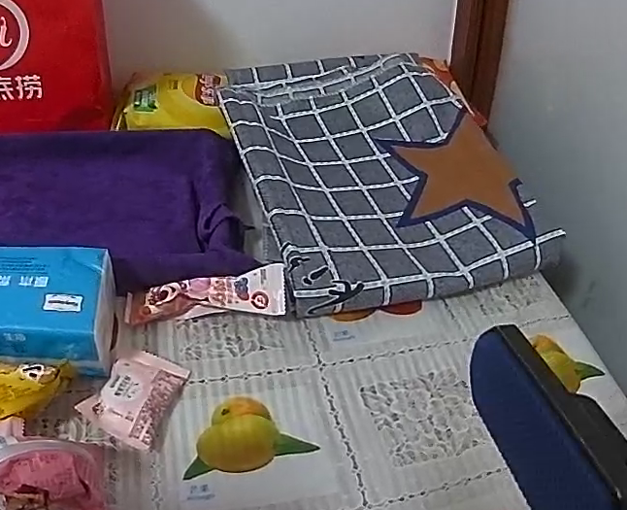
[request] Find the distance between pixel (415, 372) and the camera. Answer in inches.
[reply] I'd estimate 17.3 inches.
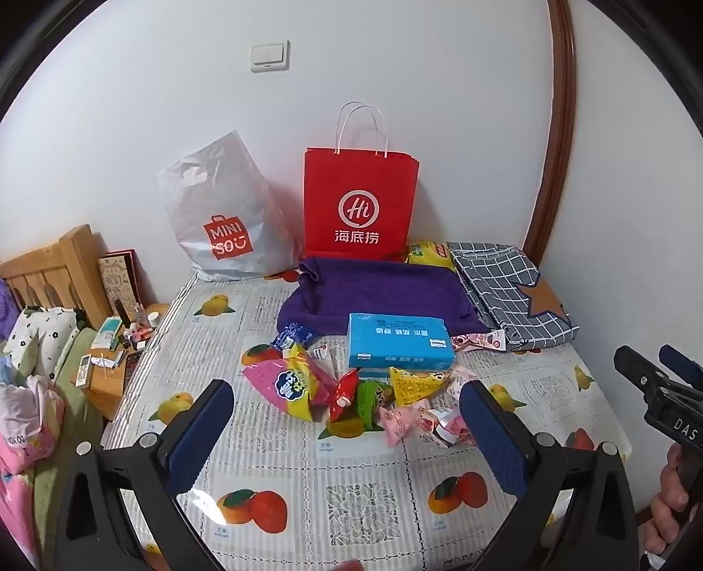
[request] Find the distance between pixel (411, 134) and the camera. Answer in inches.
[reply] I'd estimate 21.4 inches.
